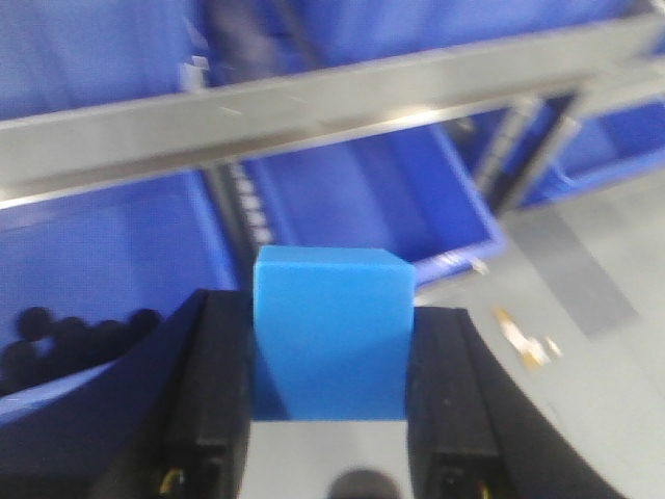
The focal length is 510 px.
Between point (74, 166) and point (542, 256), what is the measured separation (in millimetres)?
1274

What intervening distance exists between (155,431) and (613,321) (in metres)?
1.50

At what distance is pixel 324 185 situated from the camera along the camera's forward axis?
105.6cm

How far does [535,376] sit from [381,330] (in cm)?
129.8

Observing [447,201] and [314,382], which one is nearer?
[314,382]

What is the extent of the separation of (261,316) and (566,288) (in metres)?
1.45

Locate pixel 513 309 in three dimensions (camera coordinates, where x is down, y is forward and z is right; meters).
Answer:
(0.211, 1.308, 0.491)

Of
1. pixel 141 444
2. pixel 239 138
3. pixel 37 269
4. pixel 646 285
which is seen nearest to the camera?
pixel 141 444

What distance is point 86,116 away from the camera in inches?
17.17

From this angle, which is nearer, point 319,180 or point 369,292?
point 369,292

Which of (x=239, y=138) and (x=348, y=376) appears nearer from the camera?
(x=348, y=376)

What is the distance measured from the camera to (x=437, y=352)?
0.10 meters

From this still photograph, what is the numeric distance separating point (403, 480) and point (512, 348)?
17.32 inches

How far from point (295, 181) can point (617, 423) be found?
36.30 inches

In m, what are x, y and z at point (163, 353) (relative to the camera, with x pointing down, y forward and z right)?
(0.021, 0.086, -0.026)

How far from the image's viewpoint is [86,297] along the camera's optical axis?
2.713ft

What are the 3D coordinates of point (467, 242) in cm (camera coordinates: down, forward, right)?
(3.1, 95.0, 27.1)

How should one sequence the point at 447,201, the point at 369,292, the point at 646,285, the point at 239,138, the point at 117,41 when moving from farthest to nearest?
1. the point at 646,285
2. the point at 447,201
3. the point at 239,138
4. the point at 117,41
5. the point at 369,292

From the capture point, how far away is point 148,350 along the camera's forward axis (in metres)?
0.09

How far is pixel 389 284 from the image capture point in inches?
4.10

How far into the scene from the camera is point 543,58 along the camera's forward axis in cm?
62.1

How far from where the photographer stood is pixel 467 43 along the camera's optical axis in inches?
19.42

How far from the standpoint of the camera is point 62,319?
0.77 meters
